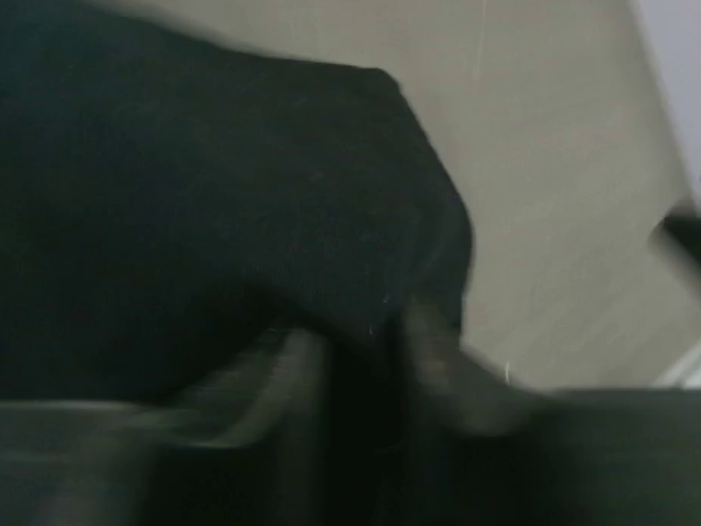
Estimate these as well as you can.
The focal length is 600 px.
Q: how far away is the spot at pixel [466, 137] from the camera in this shot
A: 47.2 centimeters
Q: camera distance: the spot at pixel [625, 158] less than the spot at pixel [698, 215]? Reply YES or NO.
A: NO
Q: Depth reading at the spot at pixel [510, 35]?
A: 51.5 centimeters
Q: For this image, determine the depth of the spot at pixel [578, 167].
A: 54.4 centimeters
Q: Depth of the spot at pixel [359, 417] from the viewer?
A: 11.8 centimeters
Q: please estimate depth for the spot at pixel [548, 44]
A: 54.3 centimeters
